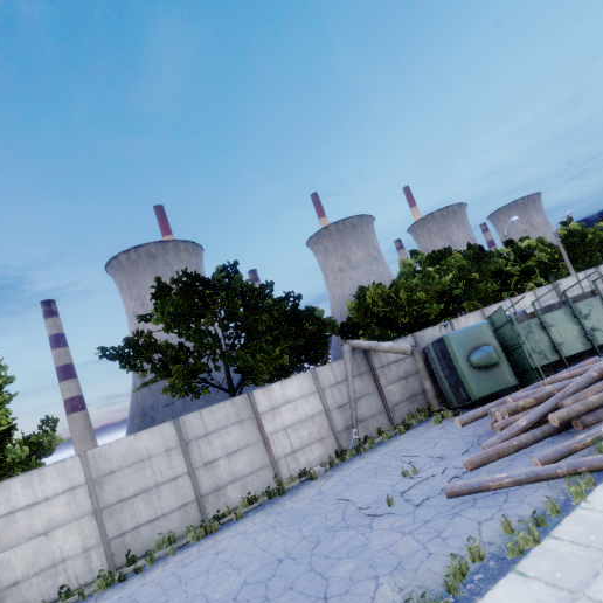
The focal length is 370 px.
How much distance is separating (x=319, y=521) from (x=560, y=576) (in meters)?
5.93

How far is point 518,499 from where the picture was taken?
725 cm

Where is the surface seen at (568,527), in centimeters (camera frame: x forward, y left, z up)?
(589, -443, -376)

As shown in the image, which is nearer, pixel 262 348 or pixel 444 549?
pixel 444 549

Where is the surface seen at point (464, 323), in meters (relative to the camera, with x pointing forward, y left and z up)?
(20.53, -9.12, -1.27)

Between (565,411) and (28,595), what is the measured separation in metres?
15.5

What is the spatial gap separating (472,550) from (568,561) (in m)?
1.34

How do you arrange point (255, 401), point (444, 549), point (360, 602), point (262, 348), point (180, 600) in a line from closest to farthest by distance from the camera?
point (360, 602) → point (444, 549) → point (180, 600) → point (255, 401) → point (262, 348)

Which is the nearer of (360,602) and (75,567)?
(360,602)

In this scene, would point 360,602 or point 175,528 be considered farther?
point 175,528

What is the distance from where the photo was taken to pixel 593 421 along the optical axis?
933cm

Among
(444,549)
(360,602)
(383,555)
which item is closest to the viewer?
(360,602)

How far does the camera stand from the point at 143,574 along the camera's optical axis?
10.3 meters

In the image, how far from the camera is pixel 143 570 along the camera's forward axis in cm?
1049

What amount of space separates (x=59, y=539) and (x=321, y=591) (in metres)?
8.92

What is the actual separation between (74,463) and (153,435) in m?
2.36

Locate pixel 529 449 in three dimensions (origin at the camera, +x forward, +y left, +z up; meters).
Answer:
(9.39, -5.96, -3.87)

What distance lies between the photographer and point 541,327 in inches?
639

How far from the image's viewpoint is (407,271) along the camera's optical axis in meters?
24.0

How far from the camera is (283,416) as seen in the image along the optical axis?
586 inches

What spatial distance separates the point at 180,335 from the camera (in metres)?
17.0

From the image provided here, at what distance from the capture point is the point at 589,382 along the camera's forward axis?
10.2 m

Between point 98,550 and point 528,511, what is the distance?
39.2 ft
